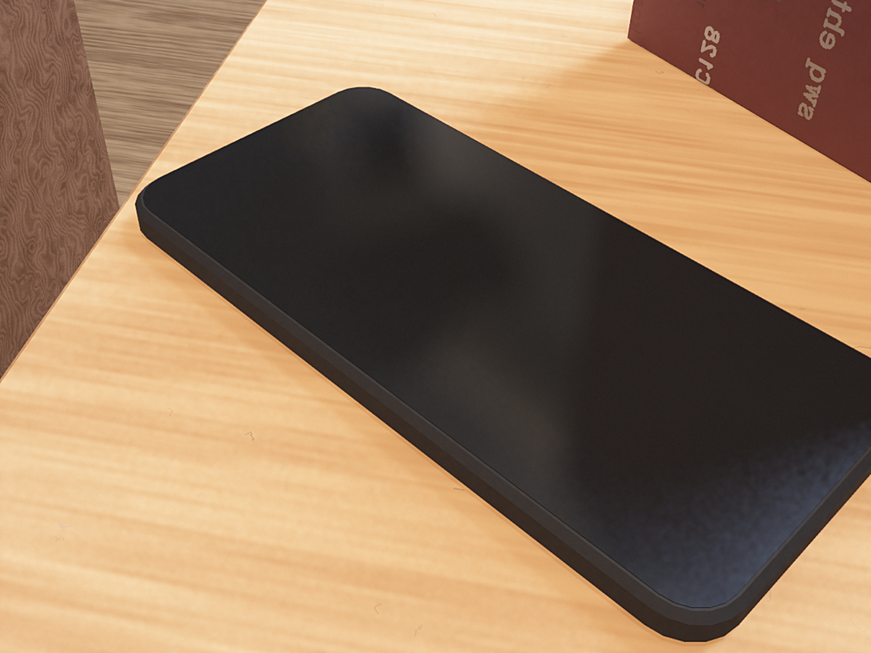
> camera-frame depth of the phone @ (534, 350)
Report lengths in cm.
20.3
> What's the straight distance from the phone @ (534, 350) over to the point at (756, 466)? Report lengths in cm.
4.6
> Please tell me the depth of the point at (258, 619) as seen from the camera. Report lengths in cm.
16.8
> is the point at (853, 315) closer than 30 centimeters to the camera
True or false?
True
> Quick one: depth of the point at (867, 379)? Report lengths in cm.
19.9
